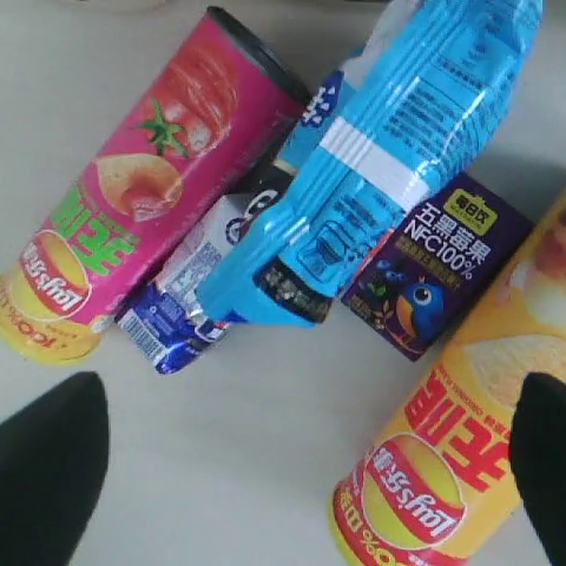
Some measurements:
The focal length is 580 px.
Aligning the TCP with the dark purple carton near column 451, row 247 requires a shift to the right.
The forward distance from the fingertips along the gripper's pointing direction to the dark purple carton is 6 inches.
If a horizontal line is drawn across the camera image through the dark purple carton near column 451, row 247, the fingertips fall below it.
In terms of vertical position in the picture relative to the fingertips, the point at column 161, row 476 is further down.
